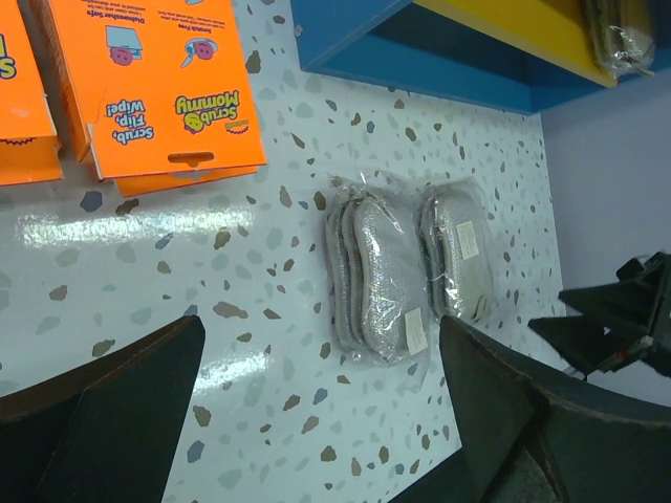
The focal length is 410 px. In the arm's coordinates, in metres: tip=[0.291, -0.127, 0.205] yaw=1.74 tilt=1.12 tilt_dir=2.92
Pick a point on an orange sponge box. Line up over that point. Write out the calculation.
Orange sponge box: at (152, 73)
Going straight down, the gripper lands at: (159, 316)
Offset right in the image ≈ -0.038 m
Offset up in the image ≈ 0.134 m
Image right, in the arm's axes = (cos(yaw), sin(yaw)) = (cos(1.74), sin(1.74)) = (-0.168, 0.986)
Image up, in the arm's axes = (-sin(yaw), cos(yaw)) = (-0.986, -0.168)
Move = offset right · image right + offset up · image up = -0.038 · (-0.168, 0.986) + 0.134 · (-0.986, -0.168) = (-0.126, -0.060) m
Goal = tip + move = (0.291, -0.127) + (-0.126, -0.060) = (0.165, -0.187) m
Length of the move = √((-0.126)² + (-0.060)²) = 0.140 m
Lined up already (within 0.02 m)? 0.140 ≥ 0.02, so no
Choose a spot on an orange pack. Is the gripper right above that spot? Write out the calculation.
Orange pack: at (34, 156)
Going straight down, the gripper lands at: (159, 316)
Offset right in the image ≈ -0.084 m
Offset up in the image ≈ 0.087 m
Image right, in the arm's axes = (cos(yaw), sin(yaw)) = (cos(1.74), sin(1.74)) = (-0.168, 0.986)
Image up, in the arm's axes = (-sin(yaw), cos(yaw)) = (-0.986, -0.168)
Move = offset right · image right + offset up · image up = -0.084 · (-0.168, 0.986) + 0.087 · (-0.986, -0.168) = (-0.072, -0.097) m
Goal = tip + move = (0.291, -0.127) + (-0.072, -0.097) = (0.219, -0.224) m
Length of the move = √((-0.072)² + (-0.097)²) = 0.121 m
Lined up (within 0.02 m)? 0.121 ≥ 0.02, so no
